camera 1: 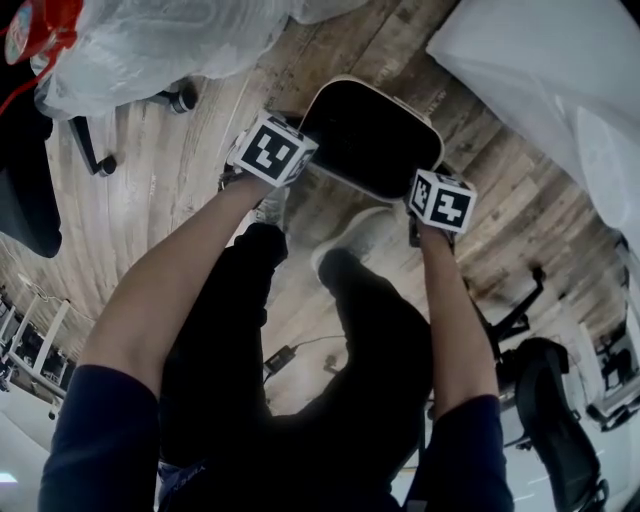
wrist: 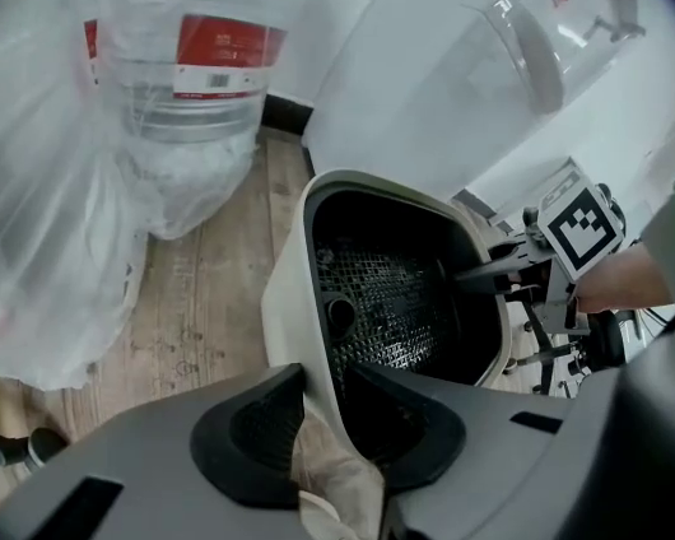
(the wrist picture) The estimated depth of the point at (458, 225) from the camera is 21 cm.
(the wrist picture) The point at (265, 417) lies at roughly 6 cm from the camera.
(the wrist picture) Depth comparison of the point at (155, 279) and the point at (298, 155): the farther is the point at (298, 155).
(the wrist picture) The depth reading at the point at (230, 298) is 24 cm.
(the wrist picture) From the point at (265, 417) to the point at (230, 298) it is 21 cm.
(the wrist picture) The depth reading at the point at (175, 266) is 21 cm.
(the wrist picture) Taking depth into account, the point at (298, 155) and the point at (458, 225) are 36 cm apart.
